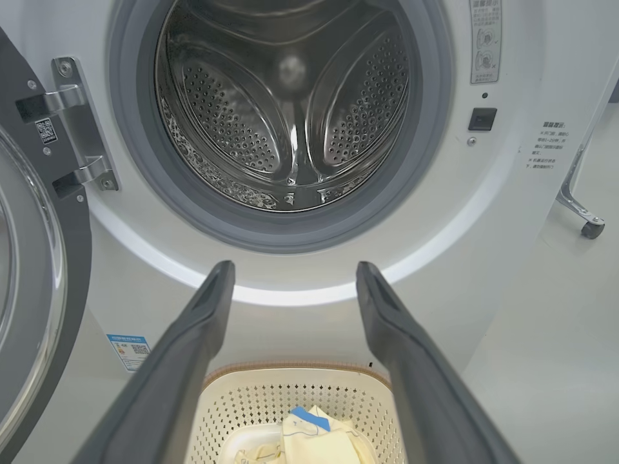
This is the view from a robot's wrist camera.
Query: Find the distance between pixel [218, 396] and pixel [100, 221].
A. 44.7 centimetres
B. 28.5 centimetres
Result: B.
Query: Work out which of pixel [91, 62] and pixel [514, 309] is closer to the camera.
A. pixel [91, 62]
B. pixel [514, 309]
Result: A.
Query: Estimate depth: pixel [220, 239].
A. 39.3 centimetres
B. 77.1 centimetres
Result: A.
Query: How far from the camera would you say pixel [346, 248] is?
A. 40.4 centimetres
B. 63.5 centimetres
C. 99.6 centimetres
D. 25.8 centimetres
Result: A.
Query: Is pixel [609, 207] further back in the scene than pixel [100, 221]?
A. Yes
B. No
Result: A.
Query: Pixel [218, 396] is how far from the camera?
A. 4.6 centimetres
B. 21.0 centimetres
C. 9.9 centimetres
D. 44.8 centimetres
Result: D.
